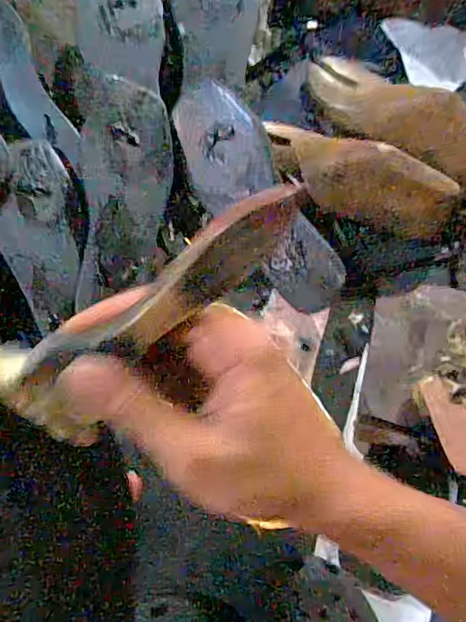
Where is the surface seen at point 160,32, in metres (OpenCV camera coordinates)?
(-0.081, -0.299, 0.573)

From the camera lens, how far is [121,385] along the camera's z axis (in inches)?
7.89

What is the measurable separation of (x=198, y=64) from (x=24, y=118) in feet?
0.64

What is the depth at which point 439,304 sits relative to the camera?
55.4 centimetres

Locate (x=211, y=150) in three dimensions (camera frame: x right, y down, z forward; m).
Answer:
(-0.024, -0.166, 0.547)

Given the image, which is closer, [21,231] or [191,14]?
[21,231]

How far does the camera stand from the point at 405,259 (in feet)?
1.83

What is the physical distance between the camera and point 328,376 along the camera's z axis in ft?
1.74

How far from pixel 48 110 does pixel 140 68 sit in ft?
0.36

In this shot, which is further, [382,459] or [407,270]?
[407,270]

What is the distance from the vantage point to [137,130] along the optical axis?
1.759ft

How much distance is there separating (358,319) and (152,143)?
286 mm

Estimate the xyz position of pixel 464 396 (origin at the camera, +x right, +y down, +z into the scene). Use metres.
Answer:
(0.225, 0.085, 0.501)

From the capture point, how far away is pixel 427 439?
49.2 centimetres

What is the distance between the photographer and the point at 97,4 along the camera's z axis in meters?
0.57

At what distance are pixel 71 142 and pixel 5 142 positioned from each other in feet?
0.22

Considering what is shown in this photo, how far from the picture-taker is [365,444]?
1.675 feet

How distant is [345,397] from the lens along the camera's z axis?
522mm

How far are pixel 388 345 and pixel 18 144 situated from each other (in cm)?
44.3

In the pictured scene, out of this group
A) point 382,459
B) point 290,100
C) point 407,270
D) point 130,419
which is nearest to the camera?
point 130,419

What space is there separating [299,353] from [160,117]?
0.958ft

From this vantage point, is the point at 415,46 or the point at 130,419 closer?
the point at 130,419

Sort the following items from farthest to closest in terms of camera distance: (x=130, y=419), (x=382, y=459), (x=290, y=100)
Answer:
(x=290, y=100)
(x=382, y=459)
(x=130, y=419)
